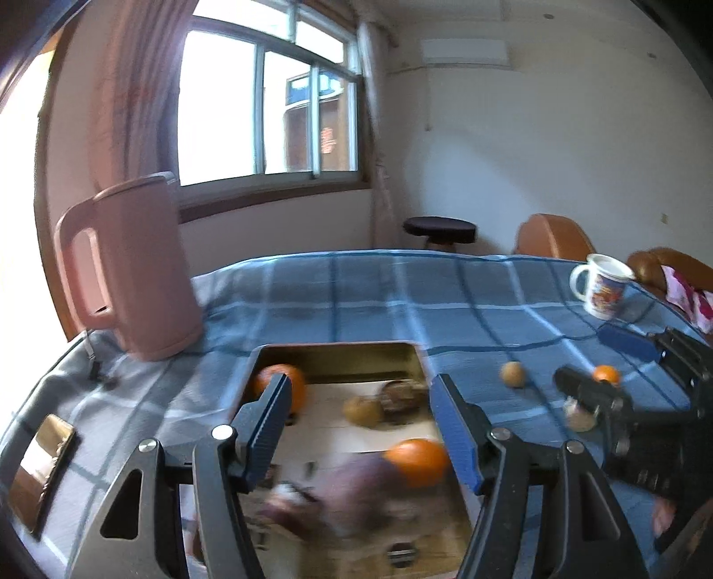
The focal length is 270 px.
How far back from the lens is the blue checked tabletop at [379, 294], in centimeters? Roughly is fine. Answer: 40 cm
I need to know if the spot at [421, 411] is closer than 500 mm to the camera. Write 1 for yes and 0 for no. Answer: 1
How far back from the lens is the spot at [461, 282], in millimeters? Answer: 420 mm
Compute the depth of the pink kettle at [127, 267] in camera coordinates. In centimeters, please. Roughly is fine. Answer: 24 cm
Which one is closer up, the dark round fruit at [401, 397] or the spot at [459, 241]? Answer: the dark round fruit at [401, 397]
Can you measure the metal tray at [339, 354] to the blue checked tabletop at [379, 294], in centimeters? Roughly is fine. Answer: 17 cm
